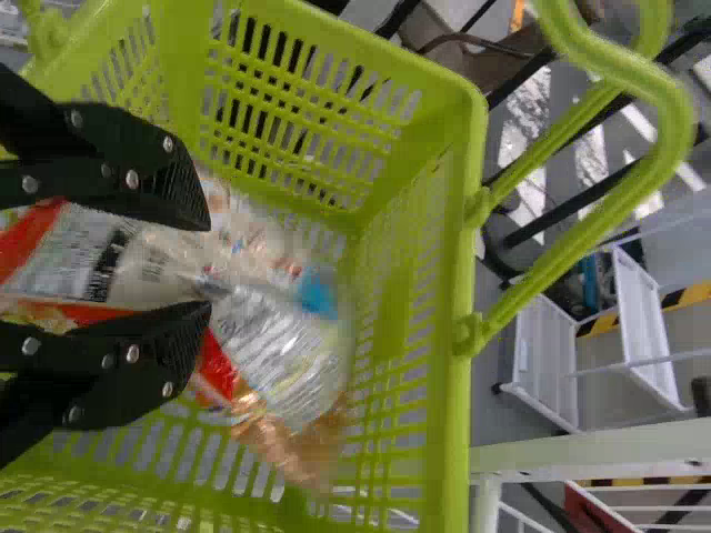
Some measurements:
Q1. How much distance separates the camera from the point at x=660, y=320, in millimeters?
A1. 1573 millimeters or so.

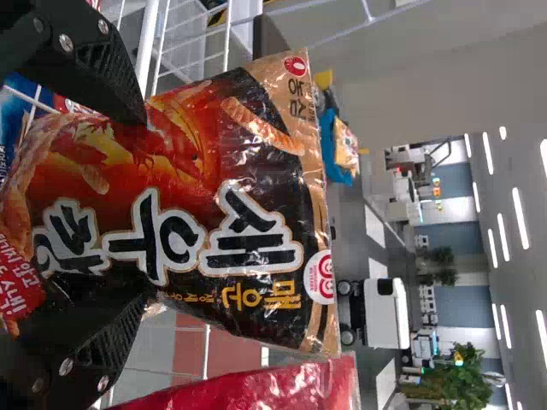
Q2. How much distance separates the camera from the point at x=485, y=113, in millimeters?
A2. 1614 millimeters or so.

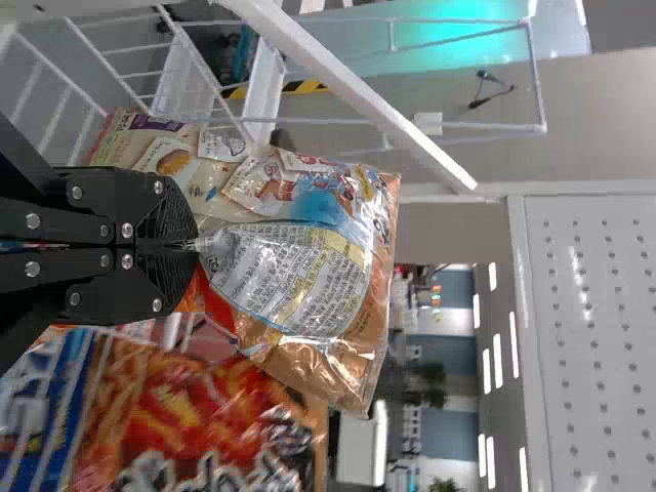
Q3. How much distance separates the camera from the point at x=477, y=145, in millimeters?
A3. 1617 millimeters or so.

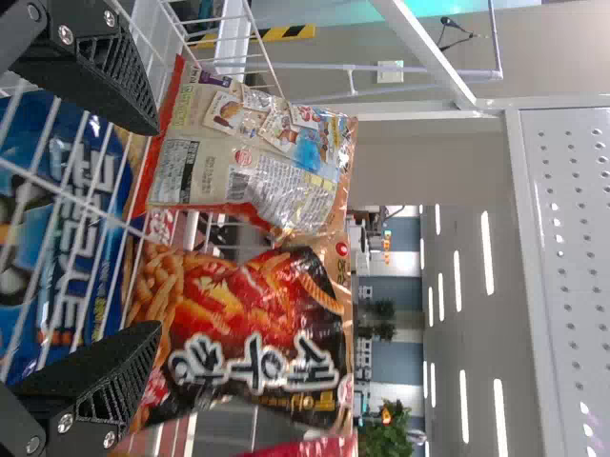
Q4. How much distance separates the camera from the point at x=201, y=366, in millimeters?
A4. 282 millimeters or so.

